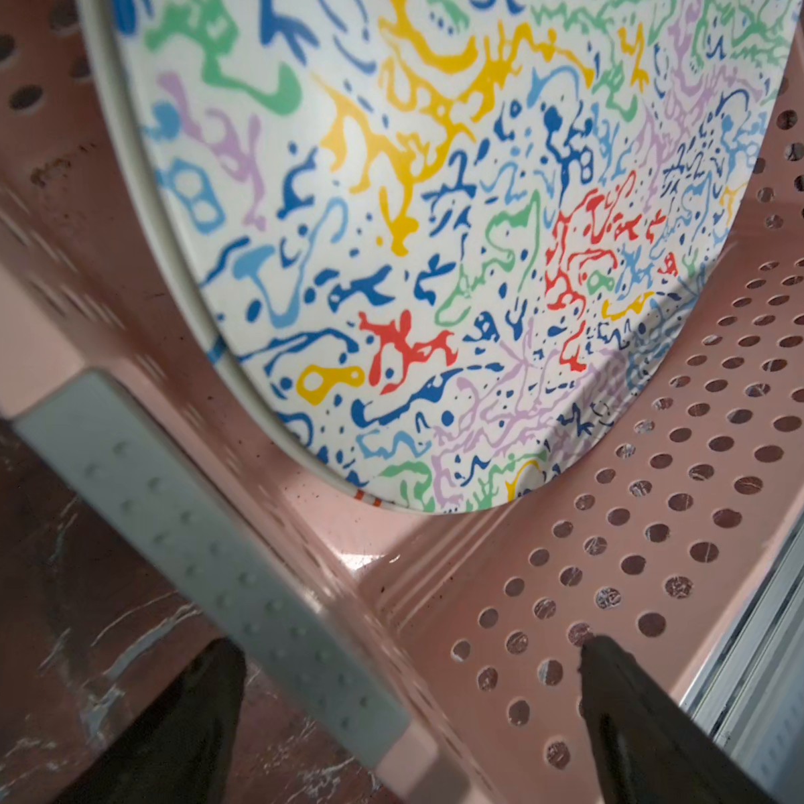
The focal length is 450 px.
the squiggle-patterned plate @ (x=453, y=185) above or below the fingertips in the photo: above
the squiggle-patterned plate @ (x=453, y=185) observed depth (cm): 11.1
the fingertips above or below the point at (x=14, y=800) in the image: above
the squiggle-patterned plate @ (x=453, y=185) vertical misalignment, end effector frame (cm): up 8.2
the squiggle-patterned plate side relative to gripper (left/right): right
